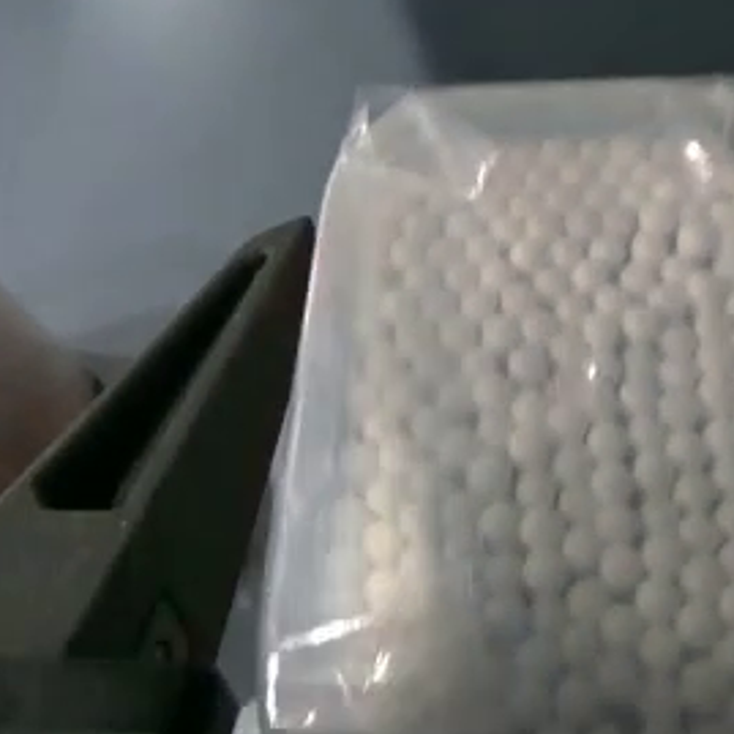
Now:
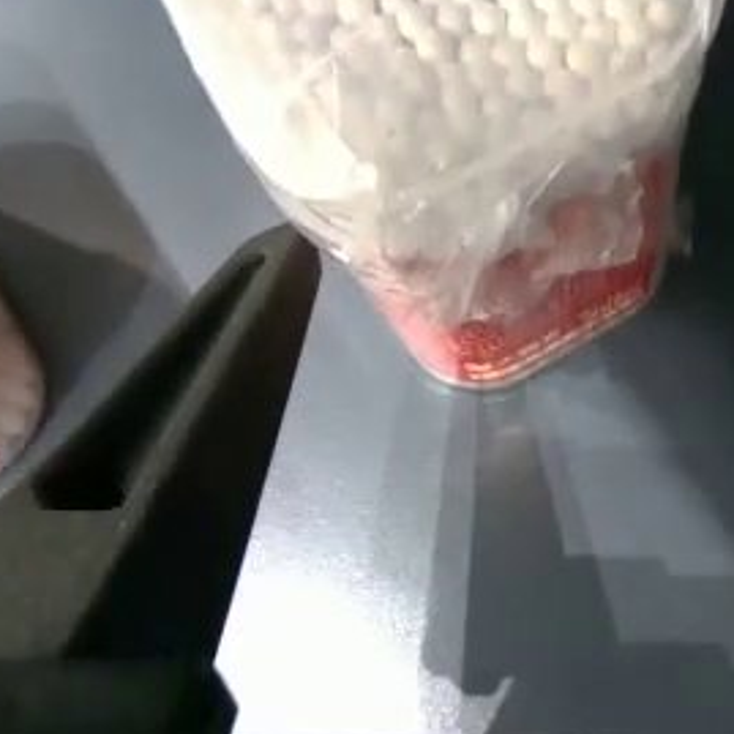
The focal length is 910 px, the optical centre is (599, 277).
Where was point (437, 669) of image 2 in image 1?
out of view
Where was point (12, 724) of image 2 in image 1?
on the gripper
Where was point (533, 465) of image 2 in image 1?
out of view
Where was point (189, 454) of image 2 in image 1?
on the gripper
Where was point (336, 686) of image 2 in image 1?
out of view
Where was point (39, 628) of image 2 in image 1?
on the gripper
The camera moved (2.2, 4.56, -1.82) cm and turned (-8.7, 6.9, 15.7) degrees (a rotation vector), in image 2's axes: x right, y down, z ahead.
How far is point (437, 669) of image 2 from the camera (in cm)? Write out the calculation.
In image 1: out of view, so can't triangulate
Depth by eye ~ 15.5 cm
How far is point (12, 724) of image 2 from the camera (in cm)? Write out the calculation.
In image 1: it moves with the camera, so can't triangulate
Depth by eye ~ 6.1 cm
